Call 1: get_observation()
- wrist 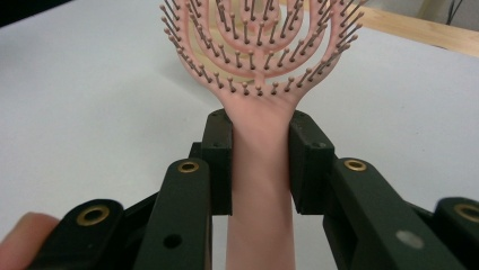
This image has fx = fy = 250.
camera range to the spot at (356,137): 20.9 cm
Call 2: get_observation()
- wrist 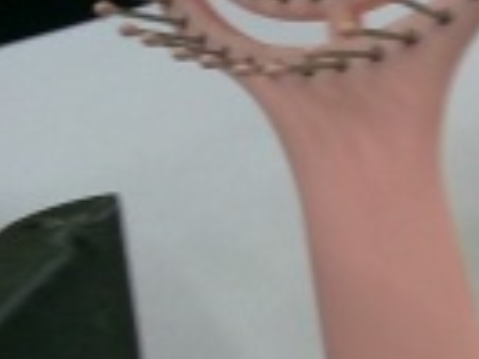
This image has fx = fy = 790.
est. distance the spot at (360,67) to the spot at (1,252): 5.7 cm
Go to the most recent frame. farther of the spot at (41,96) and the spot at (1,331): the spot at (41,96)
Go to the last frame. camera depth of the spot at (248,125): 36.8 cm
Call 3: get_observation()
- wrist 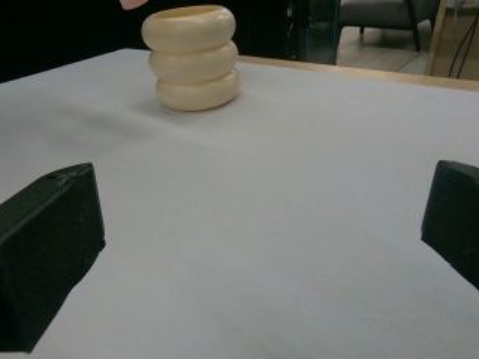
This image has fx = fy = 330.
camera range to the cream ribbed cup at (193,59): 33.9 cm
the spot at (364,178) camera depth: 23.9 cm
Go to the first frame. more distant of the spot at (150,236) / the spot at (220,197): the spot at (220,197)
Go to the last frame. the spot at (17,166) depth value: 30.4 cm
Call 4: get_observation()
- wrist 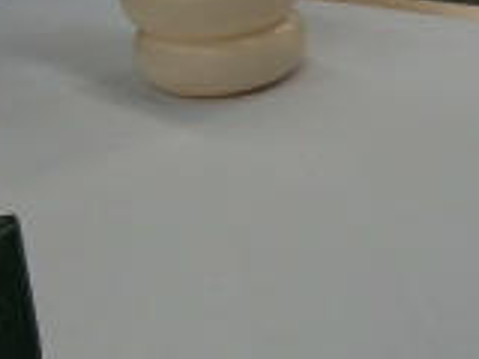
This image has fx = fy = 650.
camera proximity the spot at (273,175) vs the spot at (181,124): the spot at (273,175)
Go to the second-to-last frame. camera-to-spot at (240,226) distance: 20.9 cm
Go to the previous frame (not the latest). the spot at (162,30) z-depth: 32.3 cm
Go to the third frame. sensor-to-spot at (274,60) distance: 58.8 cm
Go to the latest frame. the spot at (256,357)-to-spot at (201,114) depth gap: 16.6 cm
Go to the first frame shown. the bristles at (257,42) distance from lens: 8.6 cm
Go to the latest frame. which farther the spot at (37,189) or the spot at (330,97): the spot at (330,97)
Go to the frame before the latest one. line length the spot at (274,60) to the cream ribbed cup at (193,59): 28.7 cm
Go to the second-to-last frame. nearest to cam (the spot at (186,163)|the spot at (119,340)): the spot at (119,340)
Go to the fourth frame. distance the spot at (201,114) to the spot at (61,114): 8.2 cm
